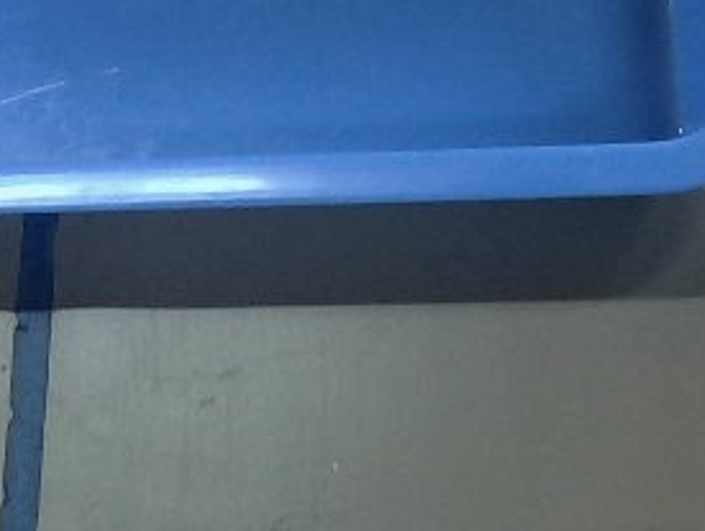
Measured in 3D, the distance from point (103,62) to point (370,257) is 10.5 centimetres.
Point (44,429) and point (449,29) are 16.3 centimetres apart.
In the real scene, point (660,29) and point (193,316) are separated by 15.6 centimetres, point to point.
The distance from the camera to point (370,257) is 32.5 centimetres.
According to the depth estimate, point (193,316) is 32.2 centimetres from the camera.
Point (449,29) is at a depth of 35.4 centimetres.
